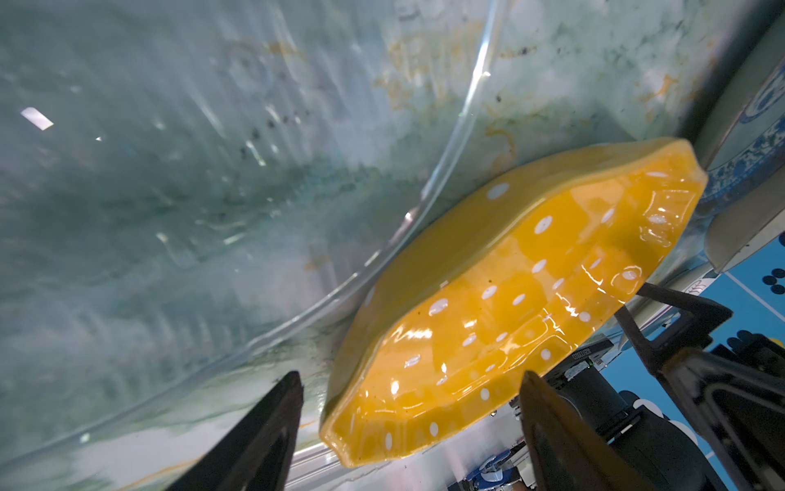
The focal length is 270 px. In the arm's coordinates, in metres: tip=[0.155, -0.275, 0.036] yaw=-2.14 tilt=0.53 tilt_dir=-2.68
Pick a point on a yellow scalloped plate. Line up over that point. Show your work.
Yellow scalloped plate: at (524, 268)
Spot straight below the gripper: (387, 343)
Error right in the image ≈ 0.063 m
Error up in the image ≈ 0.012 m
Image right, in the arm's axes = (cos(yaw), sin(yaw)) = (cos(-2.14), sin(-2.14)) = (-0.539, -0.842)
Image up, in the arm's axes = (-sin(yaw), cos(yaw)) = (0.842, -0.539)
Move = error right * image right + error up * image up = 0.063 * (-0.539, -0.842) + 0.012 * (0.842, -0.539) = (-0.024, -0.060) m
Goal = tip + move = (0.155, -0.275) + (-0.024, -0.060) = (0.131, -0.335) m
Length of the move = sqrt((-0.024)^2 + (-0.060)^2) = 0.065 m
Lined up before the move (within 0.02 m)? 0.065 >= 0.02, so no
